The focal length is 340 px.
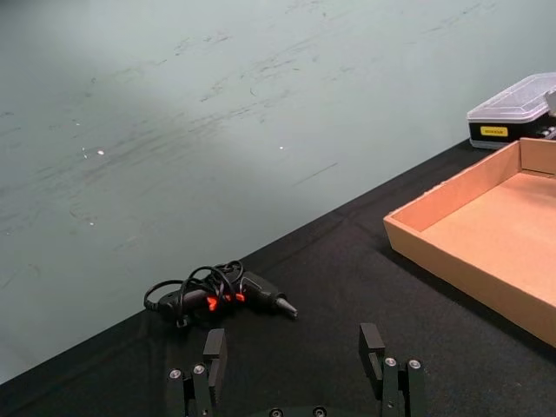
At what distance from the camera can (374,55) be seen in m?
0.718

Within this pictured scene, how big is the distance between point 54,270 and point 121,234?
0.139 metres

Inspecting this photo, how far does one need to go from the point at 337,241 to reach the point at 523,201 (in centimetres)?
19.7

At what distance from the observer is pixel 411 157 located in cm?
82.9

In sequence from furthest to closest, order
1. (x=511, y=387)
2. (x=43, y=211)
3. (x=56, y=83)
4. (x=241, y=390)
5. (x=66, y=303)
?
(x=66, y=303) → (x=43, y=211) → (x=56, y=83) → (x=241, y=390) → (x=511, y=387)

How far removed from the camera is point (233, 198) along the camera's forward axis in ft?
2.350

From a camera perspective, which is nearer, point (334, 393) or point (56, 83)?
point (334, 393)

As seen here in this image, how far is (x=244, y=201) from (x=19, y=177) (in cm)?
40.3

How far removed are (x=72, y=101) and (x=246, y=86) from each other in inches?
11.96

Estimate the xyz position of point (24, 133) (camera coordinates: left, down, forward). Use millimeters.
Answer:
(429, -118, 571)

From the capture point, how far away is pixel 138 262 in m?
0.694

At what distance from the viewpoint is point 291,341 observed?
30.0cm

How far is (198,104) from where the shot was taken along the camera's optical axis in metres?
0.640

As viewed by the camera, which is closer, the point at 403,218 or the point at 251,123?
the point at 403,218

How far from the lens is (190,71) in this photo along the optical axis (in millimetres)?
620

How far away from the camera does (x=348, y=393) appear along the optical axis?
239 mm

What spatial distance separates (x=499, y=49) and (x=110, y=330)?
0.980m

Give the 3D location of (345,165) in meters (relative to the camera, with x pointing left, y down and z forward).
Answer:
(-0.149, -0.086, 0.777)

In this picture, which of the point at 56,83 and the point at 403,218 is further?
the point at 56,83

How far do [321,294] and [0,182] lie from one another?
588mm

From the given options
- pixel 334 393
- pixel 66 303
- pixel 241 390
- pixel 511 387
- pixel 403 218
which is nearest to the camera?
pixel 511 387

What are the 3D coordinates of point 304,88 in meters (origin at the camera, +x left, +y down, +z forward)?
(-0.051, -0.233, 0.693)

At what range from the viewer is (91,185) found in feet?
2.049
